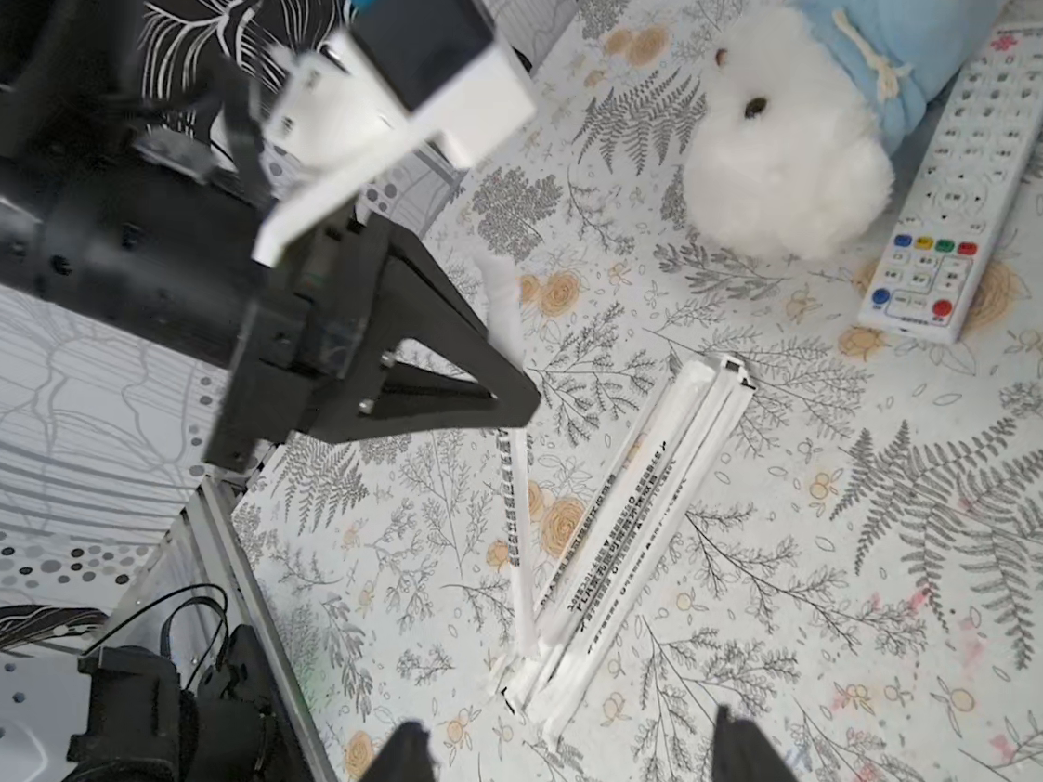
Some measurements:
[INFO] the long white remote at column 1006, row 86 length estimate (cm): 17.9
[INFO] the long white remote at column 1006, row 86 z-depth (cm): 33.8
